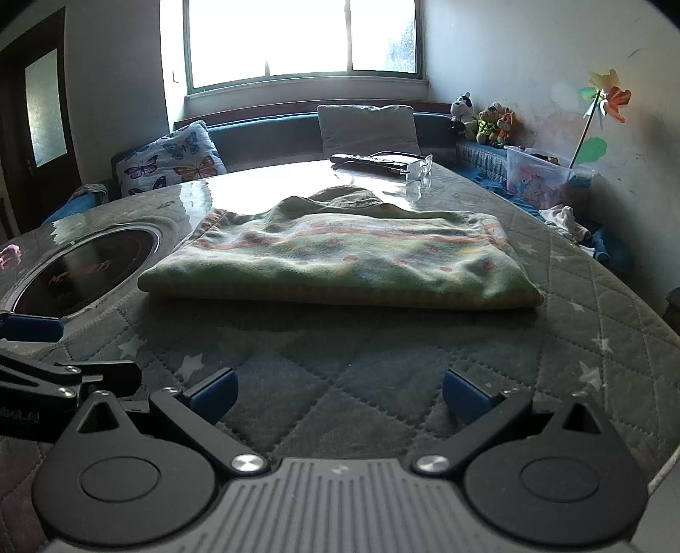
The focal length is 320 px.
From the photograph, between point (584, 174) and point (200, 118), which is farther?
point (200, 118)

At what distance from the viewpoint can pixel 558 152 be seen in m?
1.246

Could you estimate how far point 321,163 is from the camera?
0.605 m

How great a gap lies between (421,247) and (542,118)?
5.718ft

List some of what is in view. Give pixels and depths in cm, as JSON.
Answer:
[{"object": "plastic box", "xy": [543, 174], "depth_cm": 112.2}]

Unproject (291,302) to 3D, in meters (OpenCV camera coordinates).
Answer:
(-0.035, 0.005, 0.224)

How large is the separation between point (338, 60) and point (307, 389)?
9.586 feet

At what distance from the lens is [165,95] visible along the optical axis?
1.502m

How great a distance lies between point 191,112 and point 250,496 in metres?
2.803

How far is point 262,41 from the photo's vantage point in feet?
6.455

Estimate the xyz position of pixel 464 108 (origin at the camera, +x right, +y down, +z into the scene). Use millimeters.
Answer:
(857, -1295, 1792)

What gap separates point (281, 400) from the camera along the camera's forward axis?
15.5 cm

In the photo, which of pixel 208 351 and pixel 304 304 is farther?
pixel 304 304

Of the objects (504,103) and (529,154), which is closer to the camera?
(529,154)

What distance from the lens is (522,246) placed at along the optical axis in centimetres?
28.8

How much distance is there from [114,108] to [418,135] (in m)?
2.062

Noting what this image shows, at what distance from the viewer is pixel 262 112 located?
1.952 m

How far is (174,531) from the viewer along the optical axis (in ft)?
0.118
